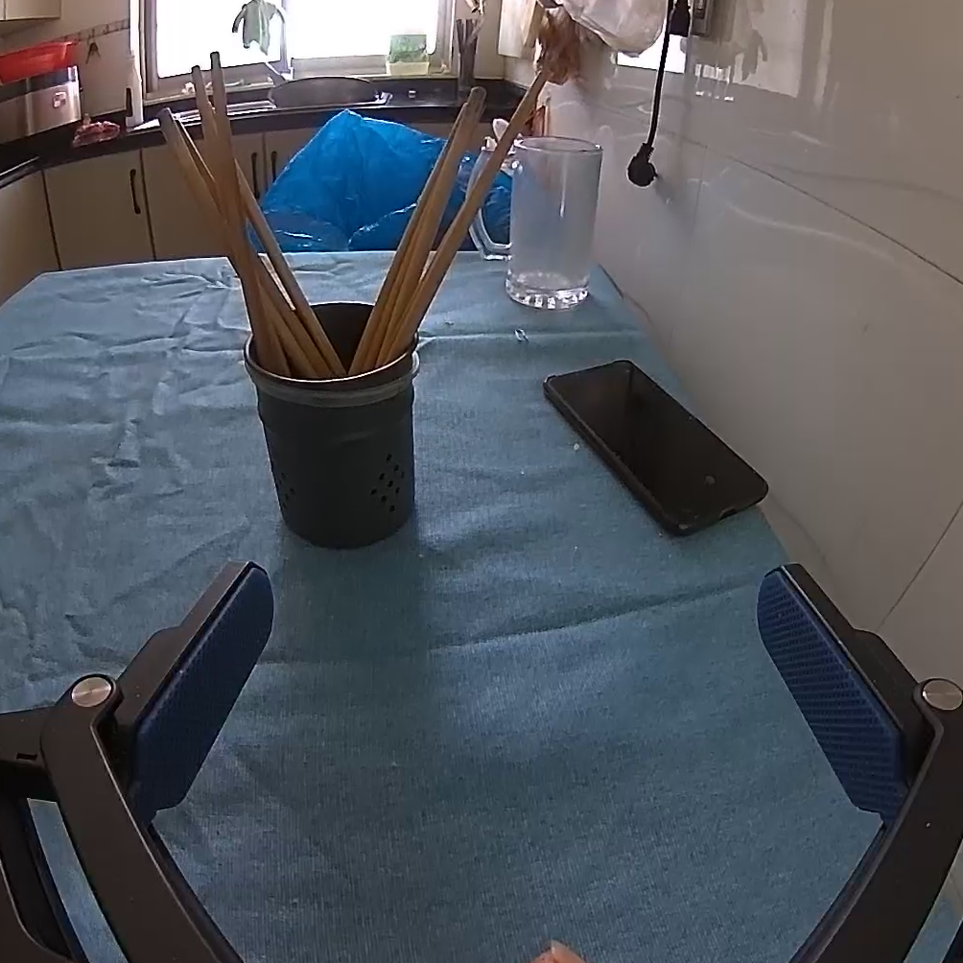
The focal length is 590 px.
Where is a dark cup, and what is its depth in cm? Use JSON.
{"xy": [341, 435], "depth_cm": 24.8}
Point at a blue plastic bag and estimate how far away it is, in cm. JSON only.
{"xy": [346, 193], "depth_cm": 83.7}
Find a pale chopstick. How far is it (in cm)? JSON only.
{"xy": [475, 198], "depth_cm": 25.1}
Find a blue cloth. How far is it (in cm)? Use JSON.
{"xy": [506, 725], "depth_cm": 21.1}
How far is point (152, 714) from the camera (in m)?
0.06
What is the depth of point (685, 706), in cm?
22.1
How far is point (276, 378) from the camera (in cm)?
23.2
